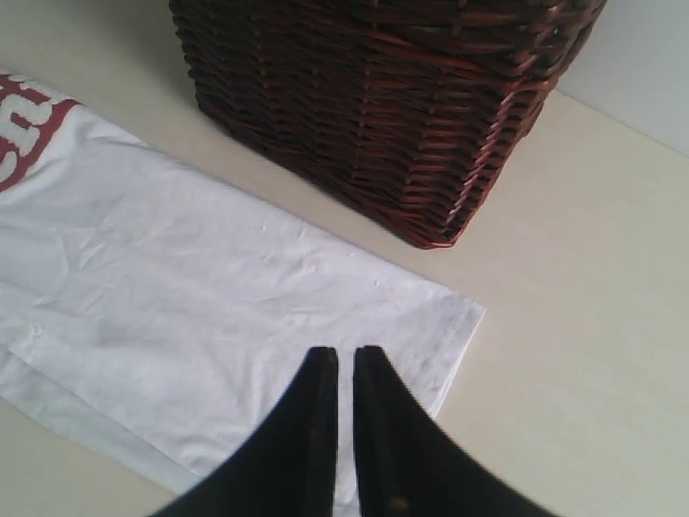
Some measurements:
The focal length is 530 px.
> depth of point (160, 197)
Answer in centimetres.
46.0 cm
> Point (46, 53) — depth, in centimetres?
53.5 cm
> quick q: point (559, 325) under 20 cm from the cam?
no
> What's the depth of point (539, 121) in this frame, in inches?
20.5 in
